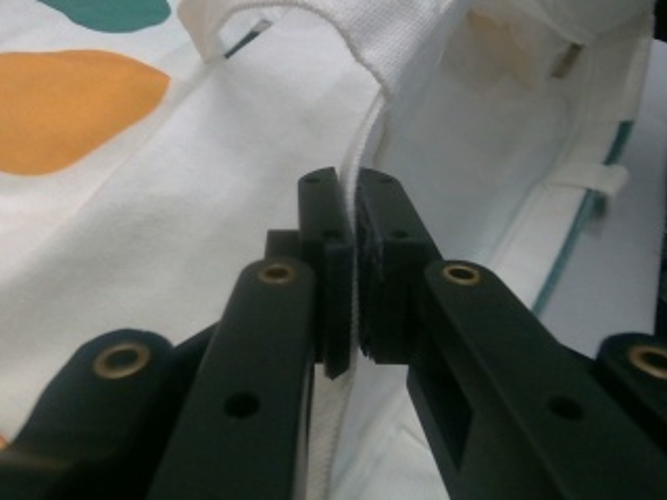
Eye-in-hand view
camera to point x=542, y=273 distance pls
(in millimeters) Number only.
230
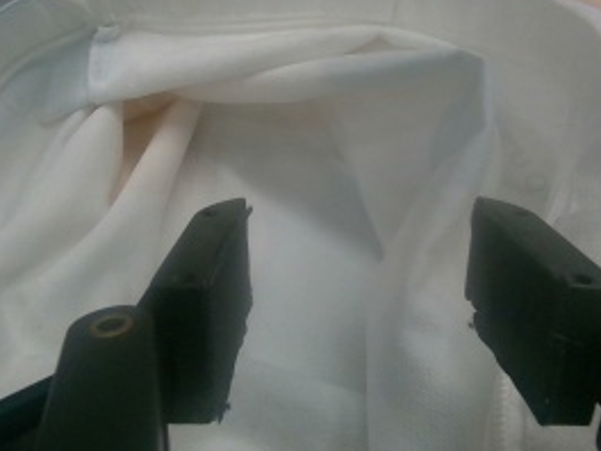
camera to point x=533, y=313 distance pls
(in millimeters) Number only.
76
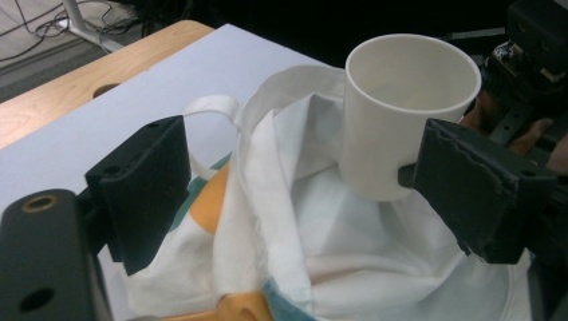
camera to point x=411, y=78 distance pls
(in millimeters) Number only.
197
